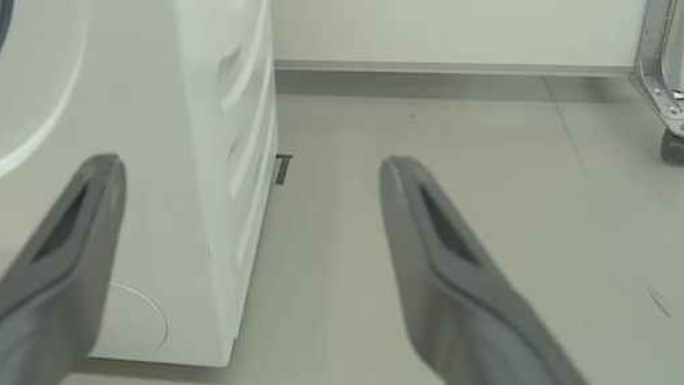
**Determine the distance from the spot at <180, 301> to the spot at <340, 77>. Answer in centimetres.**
Somewhere around 71.5 cm.

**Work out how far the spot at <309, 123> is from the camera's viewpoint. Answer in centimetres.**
Roughly 109.5 cm from the viewpoint.

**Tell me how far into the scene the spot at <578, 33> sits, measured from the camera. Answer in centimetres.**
It's about 107.3 cm away.

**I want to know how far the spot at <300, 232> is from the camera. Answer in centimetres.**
Maybe 86.7 cm.

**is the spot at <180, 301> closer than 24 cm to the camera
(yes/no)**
no

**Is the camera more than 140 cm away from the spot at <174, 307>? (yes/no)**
no

